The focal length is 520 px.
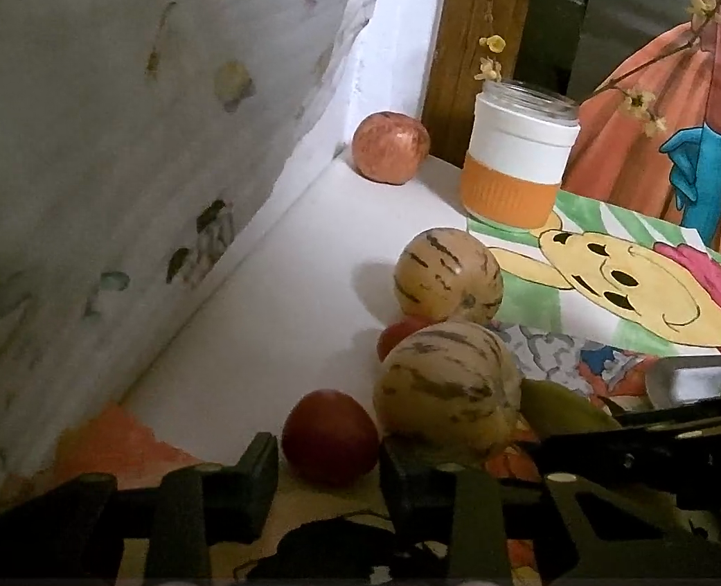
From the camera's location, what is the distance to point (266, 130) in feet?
0.586

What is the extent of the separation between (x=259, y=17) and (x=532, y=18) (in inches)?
22.05

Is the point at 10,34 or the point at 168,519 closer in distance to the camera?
the point at 10,34

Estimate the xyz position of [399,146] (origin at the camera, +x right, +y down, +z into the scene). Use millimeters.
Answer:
(32, -116, 397)

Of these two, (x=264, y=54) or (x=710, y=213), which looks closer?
(x=264, y=54)

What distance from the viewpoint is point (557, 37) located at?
582 millimetres

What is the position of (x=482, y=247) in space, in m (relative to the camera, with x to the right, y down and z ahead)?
(0.057, -0.021, 0.235)

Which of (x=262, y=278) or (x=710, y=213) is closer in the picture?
(x=262, y=278)

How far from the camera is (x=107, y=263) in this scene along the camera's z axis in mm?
114

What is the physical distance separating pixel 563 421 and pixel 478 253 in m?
0.088

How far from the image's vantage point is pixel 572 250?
0.386 m

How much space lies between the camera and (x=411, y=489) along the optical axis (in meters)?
0.102

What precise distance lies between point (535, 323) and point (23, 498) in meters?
0.258

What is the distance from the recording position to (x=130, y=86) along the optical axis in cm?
9.2

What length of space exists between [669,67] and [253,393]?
0.690 metres

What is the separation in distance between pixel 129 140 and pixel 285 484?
0.115m

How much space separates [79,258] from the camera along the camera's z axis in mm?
96

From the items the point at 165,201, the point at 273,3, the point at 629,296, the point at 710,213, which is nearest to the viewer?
the point at 165,201

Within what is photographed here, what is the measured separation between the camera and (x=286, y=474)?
16.3cm

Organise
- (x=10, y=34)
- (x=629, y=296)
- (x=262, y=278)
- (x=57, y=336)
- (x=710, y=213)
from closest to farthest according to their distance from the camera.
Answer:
(x=10, y=34) < (x=57, y=336) < (x=262, y=278) < (x=629, y=296) < (x=710, y=213)

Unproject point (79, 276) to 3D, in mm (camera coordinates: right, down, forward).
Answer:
(-60, -4, 99)

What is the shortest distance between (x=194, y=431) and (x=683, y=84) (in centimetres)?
72.9

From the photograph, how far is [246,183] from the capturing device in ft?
0.571
